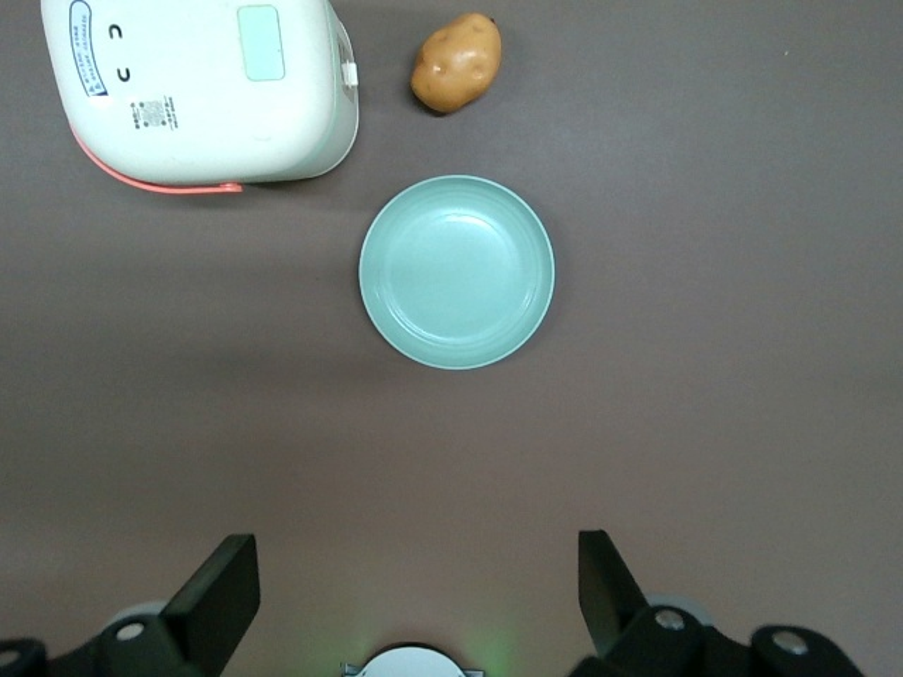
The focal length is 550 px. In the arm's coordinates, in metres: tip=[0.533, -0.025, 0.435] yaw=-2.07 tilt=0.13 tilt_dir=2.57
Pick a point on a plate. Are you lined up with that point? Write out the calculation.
Plate: at (456, 271)
Going straight down, the gripper lands at: (453, 285)
Gap right in the picture ≈ 0.004 m
Gap up in the picture ≈ 0.014 m
Picture right, in the arm's axes = (cos(yaw), sin(yaw)) = (cos(-2.07), sin(-2.07)) = (-0.479, -0.878)
Picture up, in the arm's axes = (-sin(yaw), cos(yaw)) = (0.878, -0.479)
Move = gap right * picture right + gap up * picture up = 0.004 * (-0.479, -0.878) + 0.014 * (0.878, -0.479) = (0.010, -0.010) m
New position = tip + move = (0.533, -0.025) + (0.010, -0.010) = (0.543, -0.035) m
Distance to move = sqrt(0.010^2 + (-0.010)^2) = 0.014 m
Lined up (within 0.02 m)? 0.014 < 0.02, so yes
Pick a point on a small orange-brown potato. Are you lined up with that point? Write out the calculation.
Small orange-brown potato: at (459, 59)
Going straight down, the gripper lands at: (453, 285)
Gap right in the picture ≈ 0.011 m
Gap up in the picture ≈ 0.207 m
Picture right, in the arm's axes = (cos(yaw), sin(yaw)) = (cos(-2.07), sin(-2.07)) = (-0.479, -0.878)
Picture up, in the arm's axes = (-sin(yaw), cos(yaw)) = (0.878, -0.479)
Move = gap right * picture right + gap up * picture up = 0.011 * (-0.479, -0.878) + 0.207 * (0.878, -0.479) = (0.176, -0.109) m
New position = tip + move = (0.533, -0.025) + (0.176, -0.109) = (0.709, -0.134) m
Distance to move = sqrt(0.176^2 + (-0.109)^2) = 0.207 m
Lined up (within 0.02 m)? 0.207 >= 0.02, so no
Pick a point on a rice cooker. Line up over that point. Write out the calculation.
Rice cooker: at (199, 95)
Going straight down, the gripper lands at: (453, 285)
Gap right in the picture ≈ -0.161 m
Gap up in the picture ≈ 0.160 m
Picture right, in the arm's axes = (cos(yaw), sin(yaw)) = (cos(-2.07), sin(-2.07)) = (-0.479, -0.878)
Picture up, in the arm's axes = (-sin(yaw), cos(yaw)) = (0.878, -0.479)
Move = gap right * picture right + gap up * picture up = -0.161 * (-0.479, -0.878) + 0.160 * (0.878, -0.479) = (0.218, 0.065) m
New position = tip + move = (0.533, -0.025) + (0.218, 0.065) = (0.751, 0.040) m
Distance to move = sqrt(0.218^2 + 0.065^2) = 0.227 m
Lined up already (within 0.02 m)? 0.227 >= 0.02, so no
